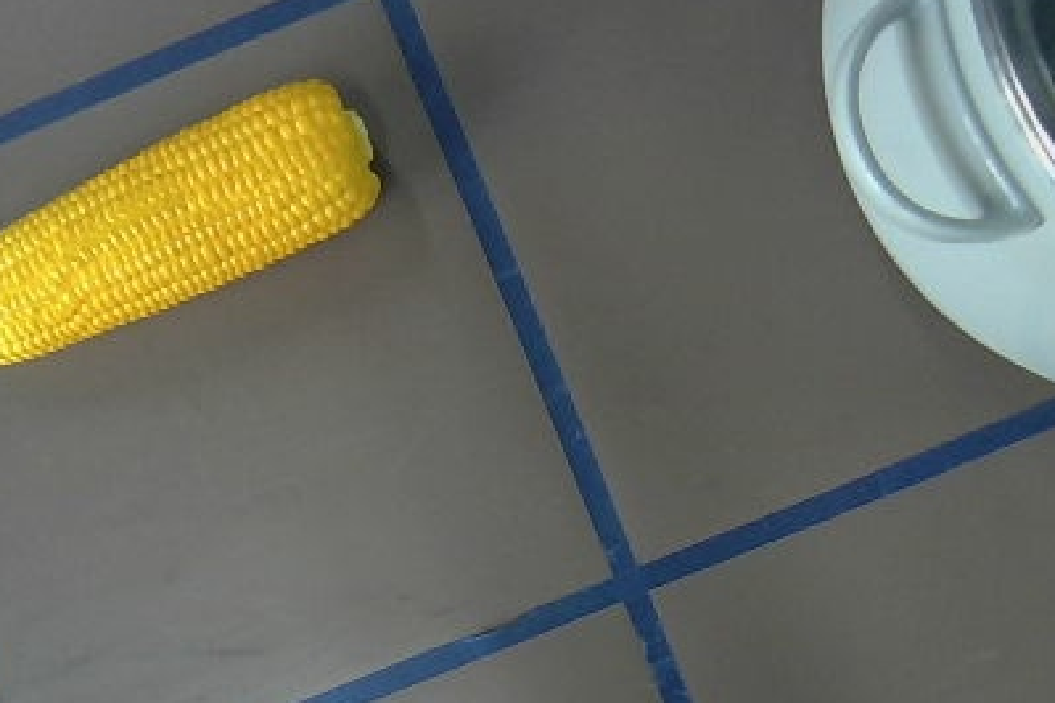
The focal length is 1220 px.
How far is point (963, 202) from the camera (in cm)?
33.5
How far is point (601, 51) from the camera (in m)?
0.44
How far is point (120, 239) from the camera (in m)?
0.40
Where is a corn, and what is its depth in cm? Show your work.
Location: (265, 178)
Opposite edges: (93, 178), (156, 310)
Size in the image = sqrt((156 - 93)**2 + (310 - 178)**2) = 146 px
Actual size ~ 4.7 cm
Distance from the camera = focal length * actual size / size in the image = 1220 * 4.7 / 146 = 39.3 cm
